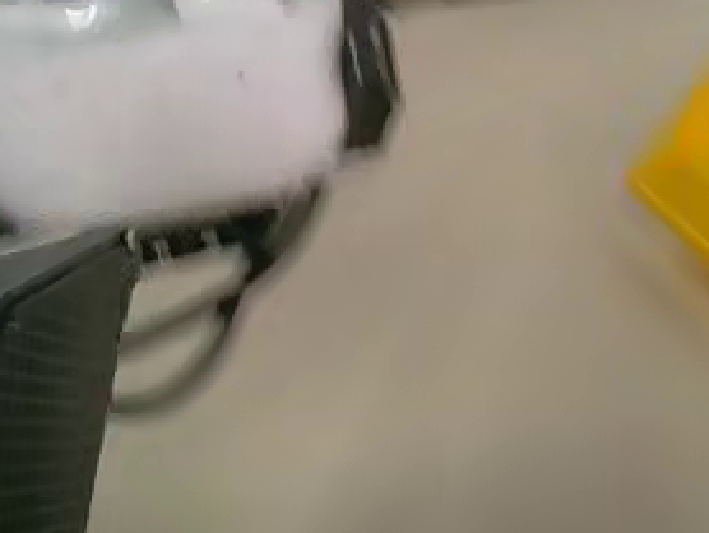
Operator: Measure how much further back the point at [661, 269] is relative to the point at [72, 286].
Robot: by 329 mm
Operator: Measure how much further back the point at [57, 36] is relative to the point at [16, 409].
Robot: by 82 mm
Operator: Measure how much further back the point at [381, 31] is relative to the point at [192, 42].
Robot: by 31 mm
Operator: i need the depth for the point at [49, 1]
Robot: It's 161 mm away.
